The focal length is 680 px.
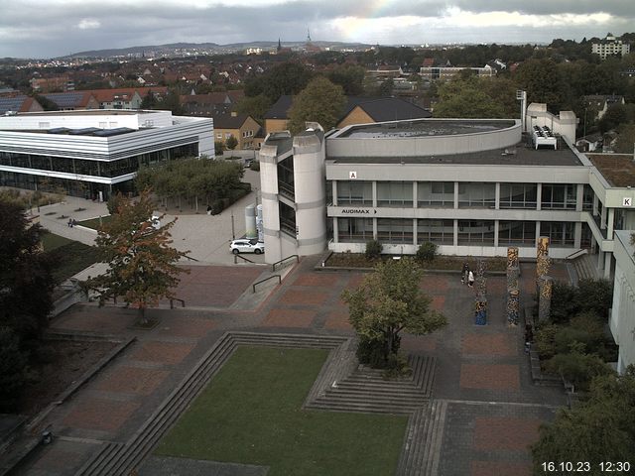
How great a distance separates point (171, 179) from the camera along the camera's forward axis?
5872 centimetres

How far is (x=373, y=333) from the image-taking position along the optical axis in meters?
25.0

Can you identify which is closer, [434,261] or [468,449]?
[468,449]

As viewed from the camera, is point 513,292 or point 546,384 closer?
point 546,384

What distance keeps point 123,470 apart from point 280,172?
23.5 metres

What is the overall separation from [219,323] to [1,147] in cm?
5421

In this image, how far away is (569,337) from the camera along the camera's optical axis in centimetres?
2545

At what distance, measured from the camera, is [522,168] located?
38406 mm

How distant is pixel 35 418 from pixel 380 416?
12.3 meters

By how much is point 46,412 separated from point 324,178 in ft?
73.1

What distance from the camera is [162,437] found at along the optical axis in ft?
75.9

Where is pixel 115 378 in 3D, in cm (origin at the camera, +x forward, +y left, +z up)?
(2717, 808, -562)

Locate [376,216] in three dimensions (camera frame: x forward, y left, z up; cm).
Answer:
(4088, -355, 128)

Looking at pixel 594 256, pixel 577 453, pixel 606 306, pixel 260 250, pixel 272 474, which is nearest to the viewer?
pixel 577 453

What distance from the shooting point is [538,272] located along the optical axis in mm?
30859

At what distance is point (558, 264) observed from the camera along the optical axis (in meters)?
38.3

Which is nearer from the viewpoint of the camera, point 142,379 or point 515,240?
point 142,379

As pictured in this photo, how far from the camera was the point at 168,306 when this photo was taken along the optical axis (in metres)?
34.9

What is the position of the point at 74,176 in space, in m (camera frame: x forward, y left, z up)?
(67.31, 24.05, 6.15)

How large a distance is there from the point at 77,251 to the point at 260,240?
13507 millimetres

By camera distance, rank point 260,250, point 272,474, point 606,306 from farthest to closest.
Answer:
point 260,250
point 606,306
point 272,474

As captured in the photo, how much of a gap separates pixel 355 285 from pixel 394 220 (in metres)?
6.45

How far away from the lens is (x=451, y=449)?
2142 cm
